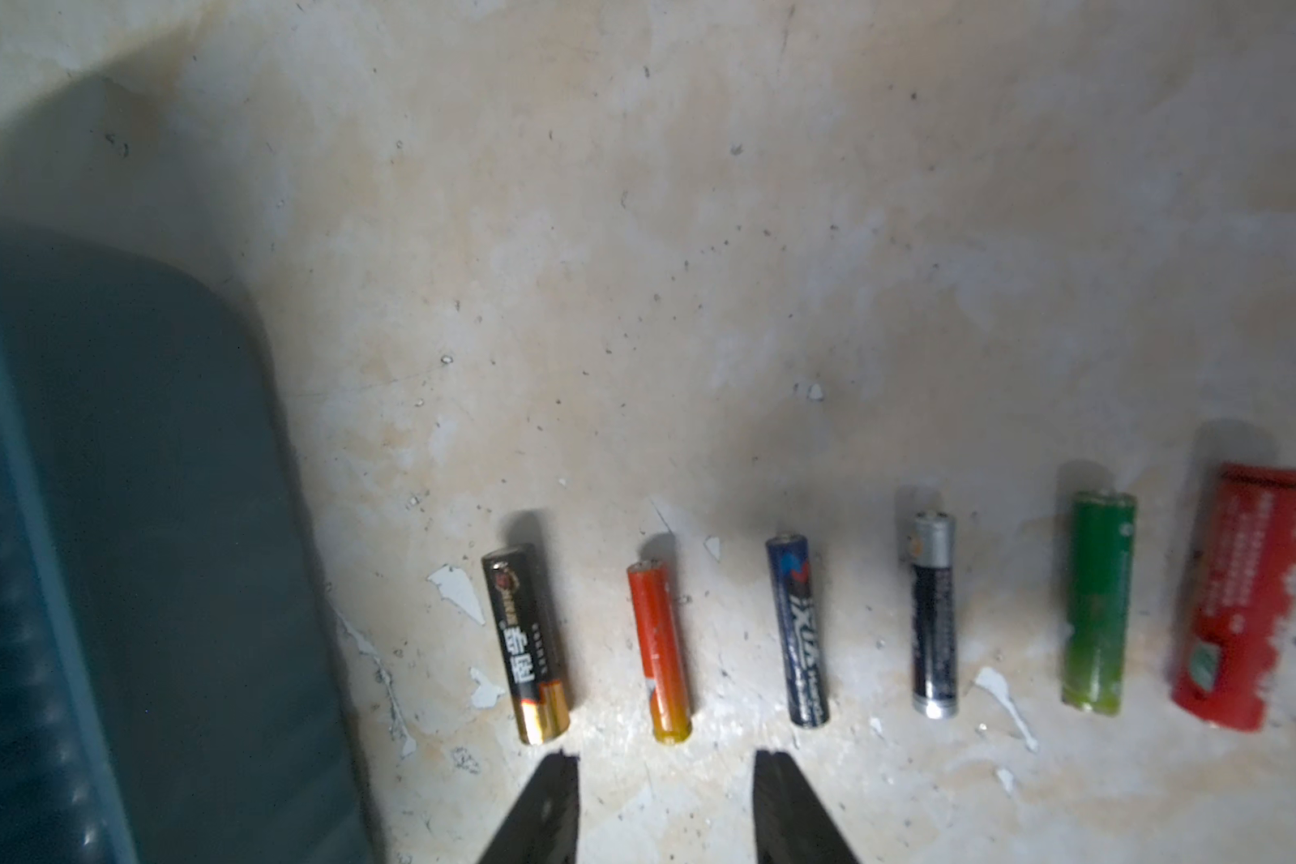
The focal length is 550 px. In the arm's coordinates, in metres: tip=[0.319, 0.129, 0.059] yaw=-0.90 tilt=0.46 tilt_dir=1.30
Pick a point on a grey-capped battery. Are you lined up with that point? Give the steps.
Grey-capped battery: pixel (935, 665)
Where the gripper would land: (714, 666)
Gap right in the picture ≈ 0.049 m
Gap up in the picture ≈ 0.011 m
Picture right, in the arm's axes = (cos(yaw), sin(yaw)) = (cos(-0.90), sin(-0.90)) = (0.622, -0.783)
Picture up, in the arm's axes = (-sin(yaw), cos(yaw)) = (0.783, 0.622)
Move = gap right × picture right + gap up × picture up = 0.049 × (0.622, -0.783) + 0.011 × (0.783, 0.622) = (0.039, -0.032) m
Goal = tip + move = (0.319, 0.129) + (0.039, -0.032) = (0.358, 0.097) m
Distance to move = √(0.039² + (-0.032)²) = 0.050 m
Lined up (within 0.02 m)? 0.050 ≥ 0.02, so no
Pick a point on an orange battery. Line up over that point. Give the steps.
Orange battery: pixel (649, 574)
Where the gripper would land: (714, 666)
Gap right in the picture ≈ -0.015 m
Gap up in the picture ≈ 0.025 m
Picture right, in the arm's axes = (cos(yaw), sin(yaw)) = (cos(-0.90), sin(-0.90)) = (0.622, -0.783)
Picture up, in the arm's axes = (-sin(yaw), cos(yaw)) = (0.783, 0.622)
Move = gap right × picture right + gap up × picture up = -0.015 × (0.622, -0.783) + 0.025 × (0.783, 0.622) = (0.010, 0.027) m
Goal = tip + move = (0.319, 0.129) + (0.010, 0.027) = (0.329, 0.156) m
Distance to move = √(0.010² + 0.027²) = 0.029 m
Lined up to begin with (within 0.02 m)? 0.029 ≥ 0.02, so no
